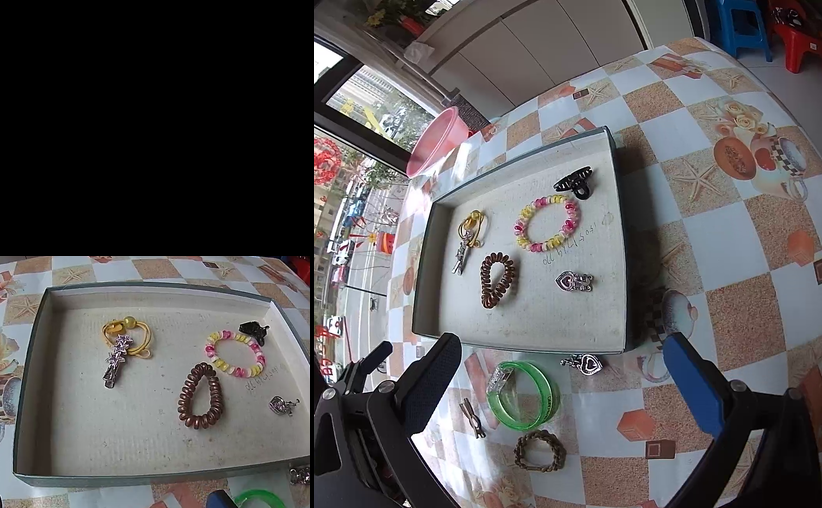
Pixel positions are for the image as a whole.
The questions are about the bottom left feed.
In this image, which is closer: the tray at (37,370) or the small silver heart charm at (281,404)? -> the tray
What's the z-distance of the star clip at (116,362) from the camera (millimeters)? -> 222 millimeters
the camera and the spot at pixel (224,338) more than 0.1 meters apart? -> yes
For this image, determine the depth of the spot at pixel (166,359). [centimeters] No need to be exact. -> 24 centimeters
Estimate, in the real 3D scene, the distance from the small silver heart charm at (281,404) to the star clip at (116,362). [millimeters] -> 171 millimeters
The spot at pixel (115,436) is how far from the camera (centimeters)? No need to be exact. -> 19 centimeters
